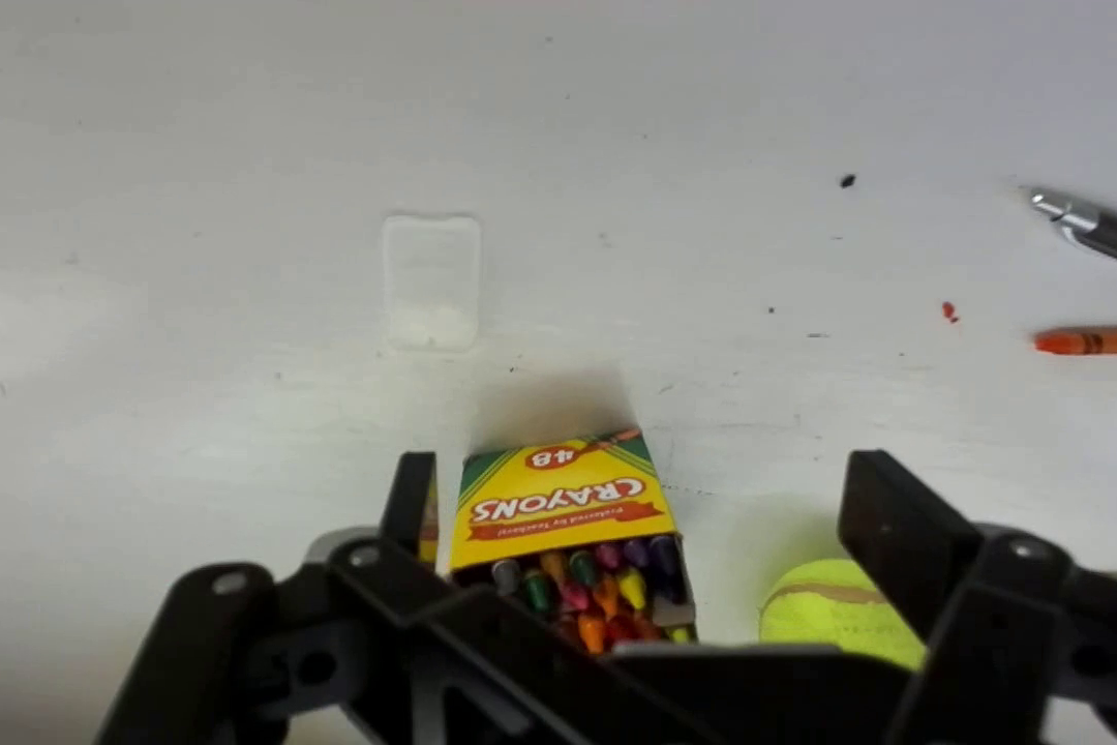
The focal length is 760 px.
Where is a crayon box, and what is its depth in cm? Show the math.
Location: (566, 534)
Edges: (451, 569), (677, 532)
Size in the image = √((677 - 451)² + (569 - 532)²) = 229 px
Actual size ≈ 6.8 cm
Depth = focal length · actual size / size in the image = 760 · 6.8 / 229 = 22.6 cm
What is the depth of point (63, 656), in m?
0.360
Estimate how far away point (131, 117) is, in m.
0.272
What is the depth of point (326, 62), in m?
0.263
